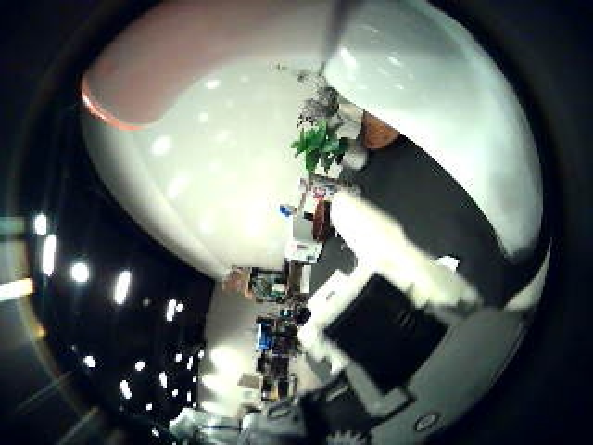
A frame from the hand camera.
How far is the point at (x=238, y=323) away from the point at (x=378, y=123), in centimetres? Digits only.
661.4

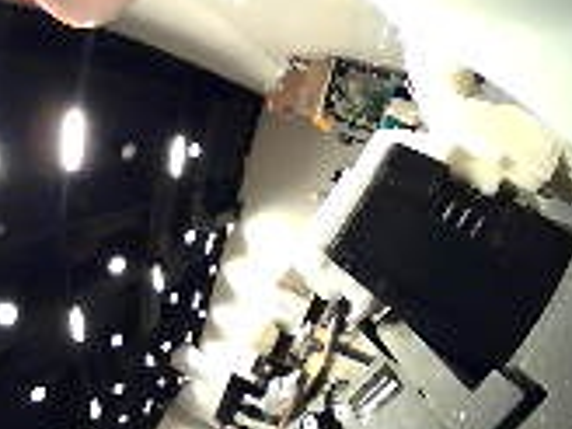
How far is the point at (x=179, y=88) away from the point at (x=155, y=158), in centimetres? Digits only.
122.1

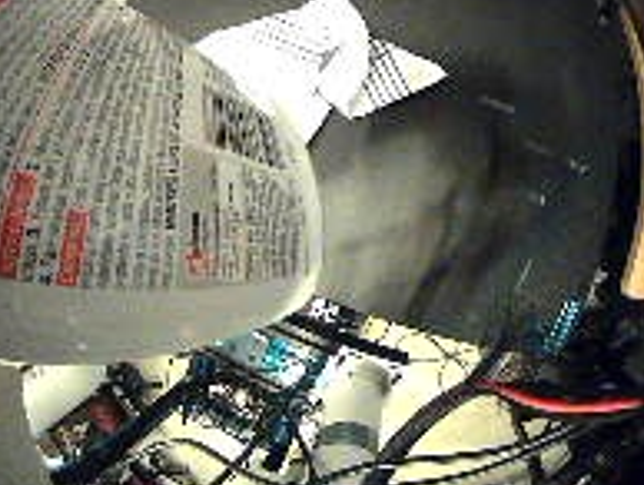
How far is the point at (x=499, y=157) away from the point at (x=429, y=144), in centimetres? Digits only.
9.8

